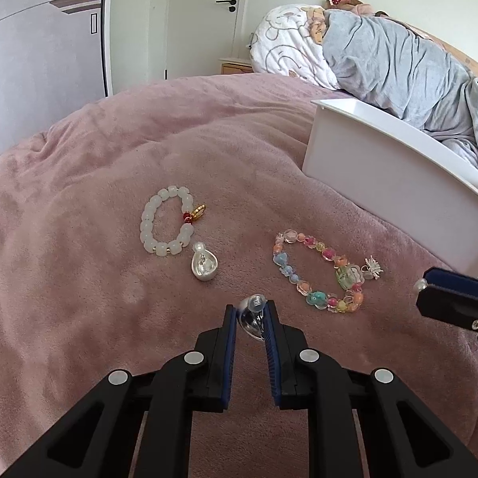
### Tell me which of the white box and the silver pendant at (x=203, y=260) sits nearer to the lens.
The silver pendant

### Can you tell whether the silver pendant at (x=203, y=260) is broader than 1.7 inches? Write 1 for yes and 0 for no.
0

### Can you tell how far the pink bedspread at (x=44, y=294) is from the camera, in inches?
About 5.2 inches

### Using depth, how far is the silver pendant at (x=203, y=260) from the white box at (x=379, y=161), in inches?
About 7.8 inches

